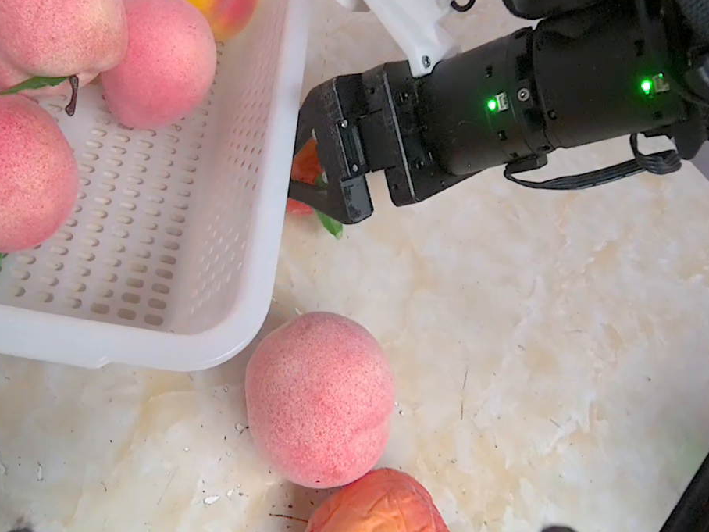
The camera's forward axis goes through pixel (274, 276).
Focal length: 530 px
Estimate the offset from the camera to the speckled pink peach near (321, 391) in inches, expressed along x right, y down, z forward. (0.7, 2.2, 9.6)
